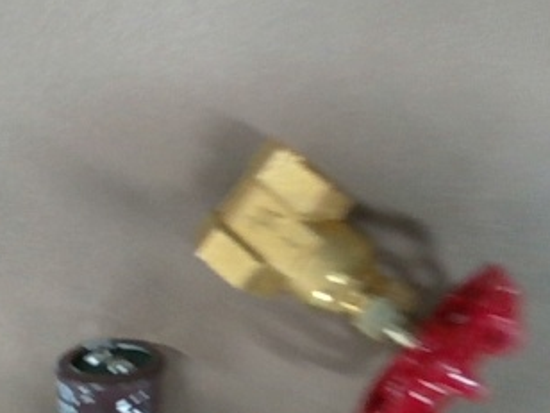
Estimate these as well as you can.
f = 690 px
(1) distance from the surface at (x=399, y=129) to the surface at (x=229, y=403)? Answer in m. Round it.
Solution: 0.09
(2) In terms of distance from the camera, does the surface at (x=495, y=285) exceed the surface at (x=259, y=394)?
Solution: nope
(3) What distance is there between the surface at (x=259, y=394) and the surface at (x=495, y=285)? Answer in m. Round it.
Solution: 0.08
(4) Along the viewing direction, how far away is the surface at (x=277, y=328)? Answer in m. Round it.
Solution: 0.20
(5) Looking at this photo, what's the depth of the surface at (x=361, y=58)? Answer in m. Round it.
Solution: 0.18
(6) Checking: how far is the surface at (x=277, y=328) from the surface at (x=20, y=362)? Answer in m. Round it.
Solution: 0.08
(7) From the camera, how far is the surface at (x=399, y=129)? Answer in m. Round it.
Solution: 0.19
